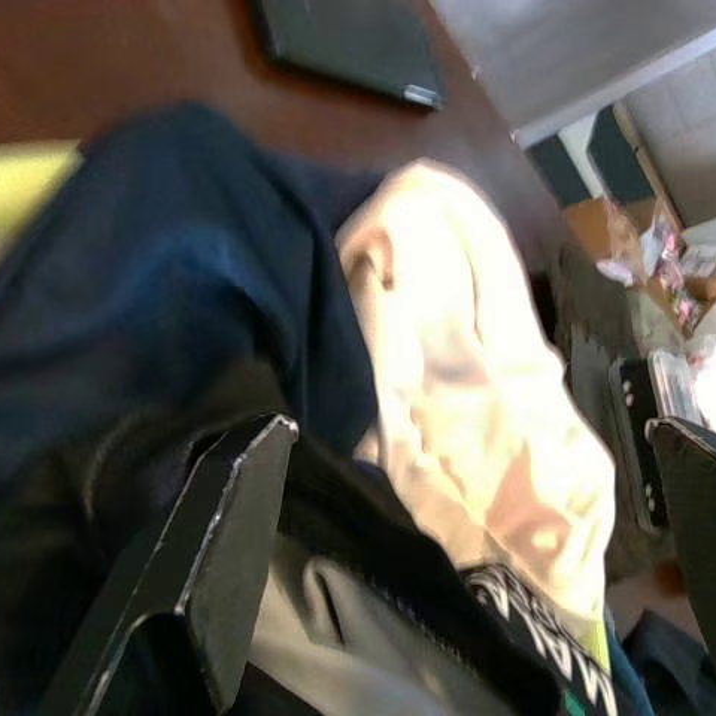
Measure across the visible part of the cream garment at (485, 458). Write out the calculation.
Real span ~ 17.9 cm
Edge pixels: (367, 201), (553, 605)
Span in the image = sqrt((553 - 367)**2 + (605 - 201)**2) = 445 px
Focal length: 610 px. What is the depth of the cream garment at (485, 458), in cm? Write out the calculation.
Depth = focal length * real span / span in the image = 610 * 17.9 / 445 = 24.5 cm
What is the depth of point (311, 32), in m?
0.34
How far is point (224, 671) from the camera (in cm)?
7.6
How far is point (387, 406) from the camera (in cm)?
22.0
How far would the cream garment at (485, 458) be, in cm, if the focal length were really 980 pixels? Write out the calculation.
Depth = focal length * real span / span in the image = 980 * 17.9 / 445 = 39.4 cm
